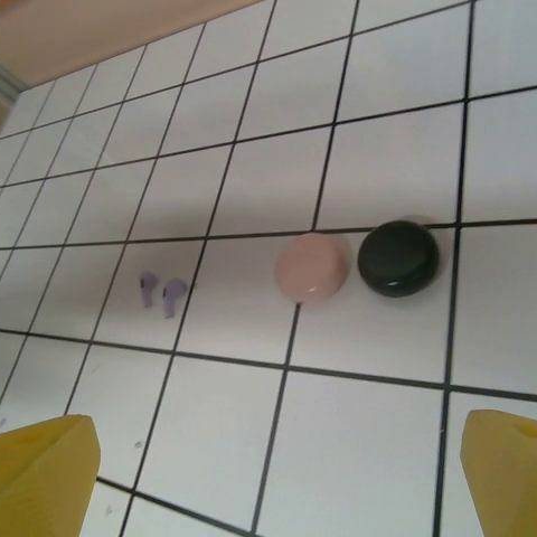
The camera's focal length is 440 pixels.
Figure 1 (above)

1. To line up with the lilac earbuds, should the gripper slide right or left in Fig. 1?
left
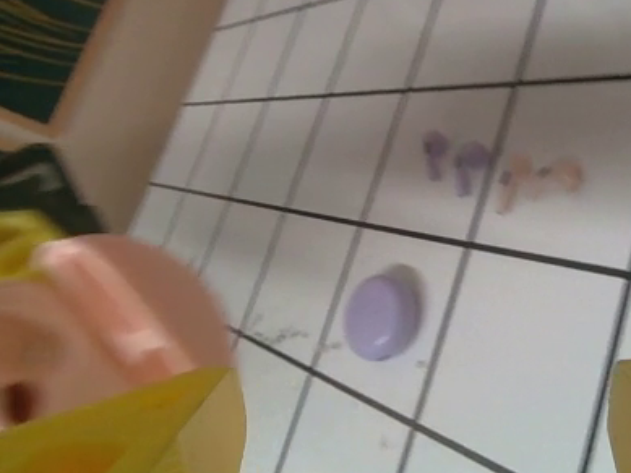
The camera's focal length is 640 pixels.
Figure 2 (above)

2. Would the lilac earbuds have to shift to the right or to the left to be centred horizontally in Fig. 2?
left
